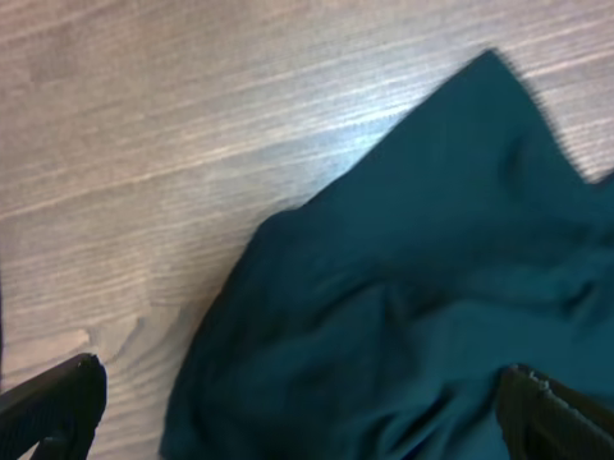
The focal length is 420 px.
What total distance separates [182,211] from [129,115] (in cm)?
7.6

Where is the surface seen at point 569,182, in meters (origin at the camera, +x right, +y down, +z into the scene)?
(0.170, -0.031, 0.268)

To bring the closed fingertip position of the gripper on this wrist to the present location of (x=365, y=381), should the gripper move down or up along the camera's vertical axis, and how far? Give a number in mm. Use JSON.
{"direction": "down", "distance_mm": 63}

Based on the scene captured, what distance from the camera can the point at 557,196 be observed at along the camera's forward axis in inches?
10.56

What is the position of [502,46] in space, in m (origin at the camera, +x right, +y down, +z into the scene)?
(0.129, -0.121, 0.274)

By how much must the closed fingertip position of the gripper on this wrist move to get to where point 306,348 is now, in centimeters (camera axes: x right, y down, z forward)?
(0.1, 4.2, 17.3)

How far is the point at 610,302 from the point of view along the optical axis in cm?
26.4

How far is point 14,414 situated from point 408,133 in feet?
0.834

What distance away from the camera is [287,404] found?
0.266 meters

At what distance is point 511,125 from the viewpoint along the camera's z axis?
0.271 metres

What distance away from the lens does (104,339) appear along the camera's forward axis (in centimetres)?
27.7

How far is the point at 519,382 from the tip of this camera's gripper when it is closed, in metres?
0.047

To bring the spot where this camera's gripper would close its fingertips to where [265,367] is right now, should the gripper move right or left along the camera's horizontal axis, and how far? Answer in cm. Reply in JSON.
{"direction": "left", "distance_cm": 2.5}

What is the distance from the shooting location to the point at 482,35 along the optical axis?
27.4cm

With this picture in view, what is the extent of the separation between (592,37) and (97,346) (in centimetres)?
38.7

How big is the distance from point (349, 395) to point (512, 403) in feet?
0.618

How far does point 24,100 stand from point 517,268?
35.2 cm

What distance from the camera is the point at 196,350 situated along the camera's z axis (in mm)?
272

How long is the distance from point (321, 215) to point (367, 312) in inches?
2.75

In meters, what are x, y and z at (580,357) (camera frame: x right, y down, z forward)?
(0.175, 0.082, 0.265)

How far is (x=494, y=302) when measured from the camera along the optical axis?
26.4cm

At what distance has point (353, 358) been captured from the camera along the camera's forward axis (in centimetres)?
26.9
